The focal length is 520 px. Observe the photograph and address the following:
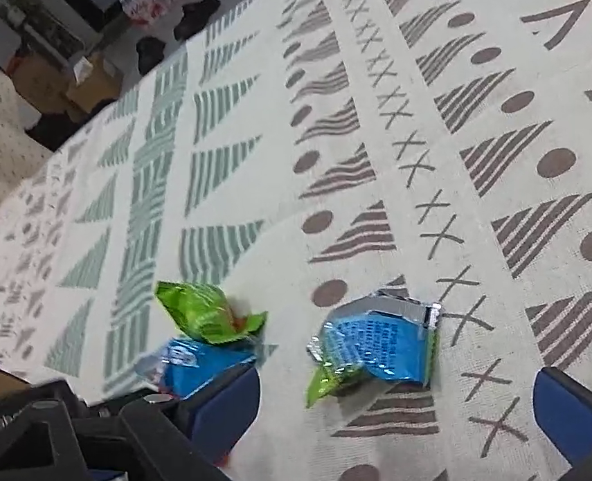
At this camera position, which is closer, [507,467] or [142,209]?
[507,467]

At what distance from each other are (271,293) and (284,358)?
1.57 inches

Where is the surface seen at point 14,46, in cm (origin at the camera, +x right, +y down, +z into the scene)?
(-168.3, -109.9, 252.9)

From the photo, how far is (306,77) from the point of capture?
0.357 metres

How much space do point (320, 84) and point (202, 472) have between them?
1.005ft

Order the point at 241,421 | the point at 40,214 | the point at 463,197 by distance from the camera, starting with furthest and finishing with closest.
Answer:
the point at 40,214 > the point at 463,197 > the point at 241,421

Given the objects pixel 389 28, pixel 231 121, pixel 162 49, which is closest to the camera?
pixel 389 28

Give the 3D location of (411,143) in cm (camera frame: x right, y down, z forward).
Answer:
(5.9, -5.1, 26.1)

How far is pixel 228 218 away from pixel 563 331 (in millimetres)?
219

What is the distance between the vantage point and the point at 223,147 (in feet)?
1.250

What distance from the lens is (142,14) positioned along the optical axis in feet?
7.678

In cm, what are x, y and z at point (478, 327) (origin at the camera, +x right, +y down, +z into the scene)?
(6.9, 3.3, 18.6)

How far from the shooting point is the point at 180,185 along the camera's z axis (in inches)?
15.42

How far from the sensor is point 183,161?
41.1 centimetres

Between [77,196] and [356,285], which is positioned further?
[77,196]

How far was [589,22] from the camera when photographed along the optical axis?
0.726 ft

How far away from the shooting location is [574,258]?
173 mm

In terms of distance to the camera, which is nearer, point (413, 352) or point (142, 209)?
point (413, 352)

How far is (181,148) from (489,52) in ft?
0.869

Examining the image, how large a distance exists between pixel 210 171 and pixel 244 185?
0.163 feet

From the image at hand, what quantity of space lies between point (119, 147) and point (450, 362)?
1.497ft

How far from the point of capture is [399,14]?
1.086 feet

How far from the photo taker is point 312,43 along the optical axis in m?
0.380
